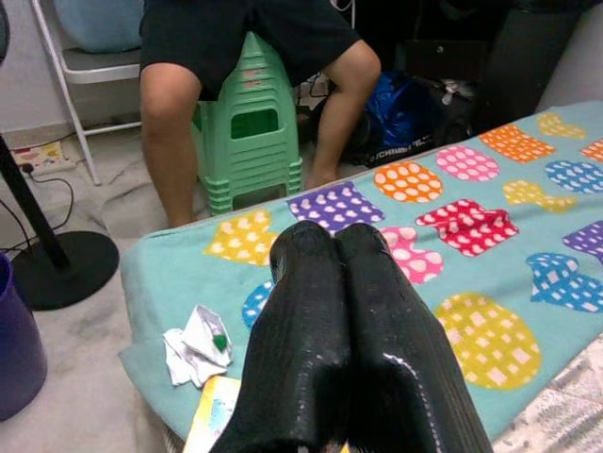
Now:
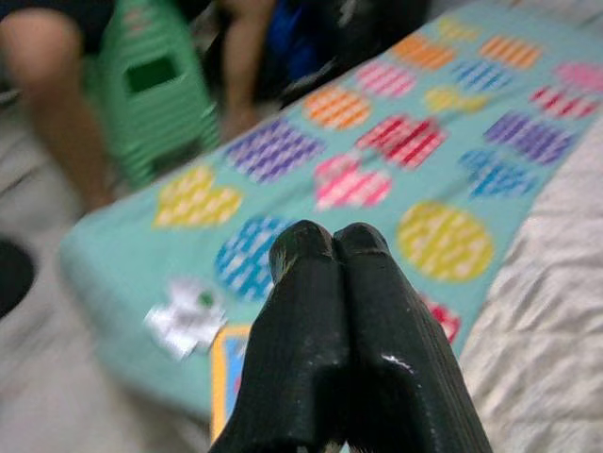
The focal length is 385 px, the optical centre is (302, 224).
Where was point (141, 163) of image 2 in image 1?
[226, 198]
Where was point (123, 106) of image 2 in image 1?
[223, 146]
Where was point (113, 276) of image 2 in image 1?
[155, 289]
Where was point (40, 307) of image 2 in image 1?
[108, 304]
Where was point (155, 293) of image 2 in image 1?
[184, 313]
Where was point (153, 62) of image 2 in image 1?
[256, 114]
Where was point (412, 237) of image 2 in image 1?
[449, 325]
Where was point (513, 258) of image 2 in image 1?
[563, 382]
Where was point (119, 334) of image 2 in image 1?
[143, 342]
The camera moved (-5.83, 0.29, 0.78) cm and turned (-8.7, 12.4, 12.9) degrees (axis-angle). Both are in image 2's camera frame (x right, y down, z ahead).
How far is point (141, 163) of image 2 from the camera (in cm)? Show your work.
Same point in image 1: (226, 198)
Lens distortion: small
With the camera's turn undone = (226, 198) rotated by (8.7, -12.4, -12.9) degrees = (121, 164)
Shift in x = 121 − 141 = -20 px
Pixels from centre = 121 − 302 = -181 px
Depth = (focal length × move right − pixels from centre × move ahead) / shift = (385 × (-5.83) − (-181) × 0.78) / (-20) = (-2244.55 − (-141.18)) / (-20) = -2103.37 / (-20) = 105.2 cm
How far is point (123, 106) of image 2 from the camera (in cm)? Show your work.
Same point in image 1: (223, 146)
Lens distortion: small
With the camera's turn undone = (223, 146) rotated by (8.7, -12.4, -12.9) degrees = (101, 107)
Shift in x = 101 − 123 = -22 px
Pixels from centre = 101 − 302 = -201 px
Depth = (focal length × move right − pixels from centre × move ahead) / shift = (385 × (-5.83) − (-201) × 0.78) / (-22) = (-2244.55 − (-156.78)) / (-22) = -2087.77 / (-22) = 94.9 cm
